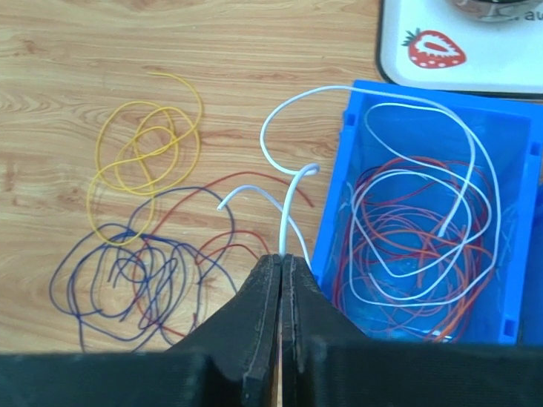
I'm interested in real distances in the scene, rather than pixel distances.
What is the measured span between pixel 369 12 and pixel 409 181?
8.26 inches

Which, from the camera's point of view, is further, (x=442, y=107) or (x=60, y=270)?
(x=60, y=270)

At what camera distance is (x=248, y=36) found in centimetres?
56.5

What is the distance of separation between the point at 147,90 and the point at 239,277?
25.3 cm

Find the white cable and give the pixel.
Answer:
[287,219]

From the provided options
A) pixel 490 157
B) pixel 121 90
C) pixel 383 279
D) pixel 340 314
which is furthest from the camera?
pixel 121 90

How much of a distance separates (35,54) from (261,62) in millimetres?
302

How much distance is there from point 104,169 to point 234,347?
1.681ft

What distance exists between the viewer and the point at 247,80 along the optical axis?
1.799ft

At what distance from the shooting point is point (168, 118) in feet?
1.819

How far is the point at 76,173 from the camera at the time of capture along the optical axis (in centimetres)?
55.9

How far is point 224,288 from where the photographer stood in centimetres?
48.7

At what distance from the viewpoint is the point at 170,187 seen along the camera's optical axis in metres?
0.526

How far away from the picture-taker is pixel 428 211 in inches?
17.93

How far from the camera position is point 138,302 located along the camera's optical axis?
0.498 m

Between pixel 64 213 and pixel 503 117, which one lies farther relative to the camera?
pixel 64 213

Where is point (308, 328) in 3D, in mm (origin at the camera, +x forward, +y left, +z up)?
(87, -7, -23)

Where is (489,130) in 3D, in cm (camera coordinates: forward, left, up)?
(38.6, -17.7, 6.0)
